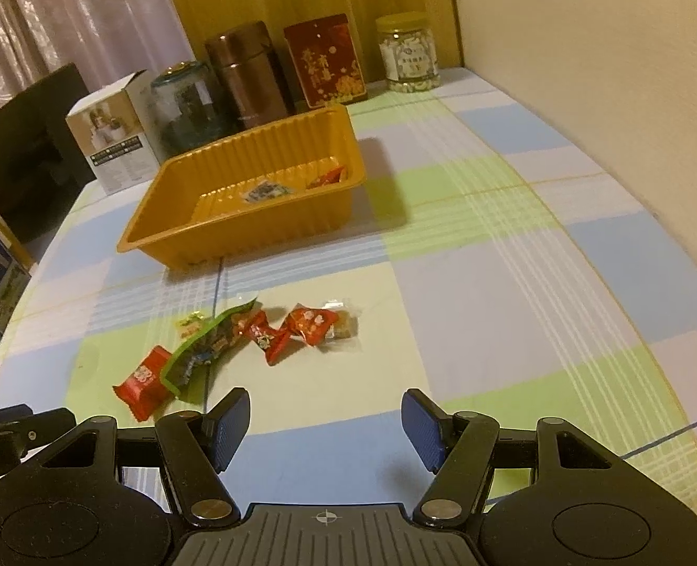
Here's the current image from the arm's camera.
Q: Out of the spot at (136,143) and the spot at (152,42), which is closer in?
A: the spot at (136,143)
Q: Is the spot at (469,71) more than 100 cm from where the picture was taken? Yes or no?
A: no
Q: The spot at (395,15) is how far from the camera?
A: 57.7 cm
Q: How far is the spot at (375,79) from me, looking through this camera?
A: 70.7 cm
Q: For the spot at (97,223) and the spot at (559,251), which is farther from the camera?
A: the spot at (97,223)
Q: Distance, the spot at (375,79) to the spot at (152,42)?
A: 109.9 cm
